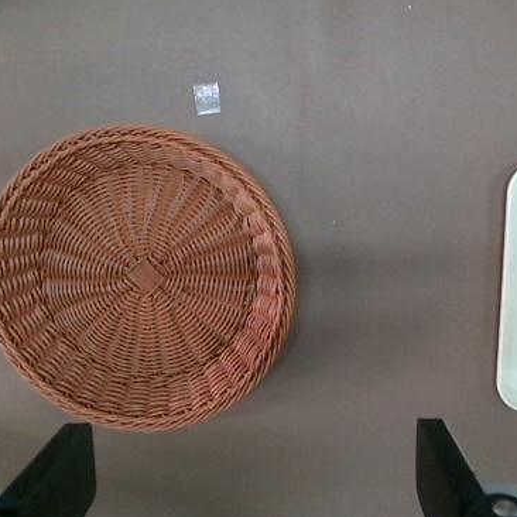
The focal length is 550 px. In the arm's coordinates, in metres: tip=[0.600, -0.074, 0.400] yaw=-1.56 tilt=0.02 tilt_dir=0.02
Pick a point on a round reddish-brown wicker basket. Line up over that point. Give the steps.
Round reddish-brown wicker basket: pixel (139, 263)
Spot straight below the gripper: (277, 230)
Gap right in the image ≈ -0.140 m
Gap up in the image ≈ -0.039 m
Image right, in the arm's axes = (cos(yaw), sin(yaw)) = (cos(-1.56), sin(-1.56)) = (0.011, -1.000)
Image up, in the arm's axes = (-sin(yaw), cos(yaw)) = (1.000, 0.011)
Move = gap right × image right + gap up × image up = -0.140 × (0.011, -1.000) + (-0.039) × (1.000, 0.011) = (-0.041, 0.140) m
New position = tip + move = (0.600, -0.074) + (-0.041, 0.140) = (0.559, 0.066) m
Distance to move = √((-0.041)² + 0.140²) = 0.146 m
Lined up before moving (within 0.02 m)? 0.146 ≥ 0.02, so no
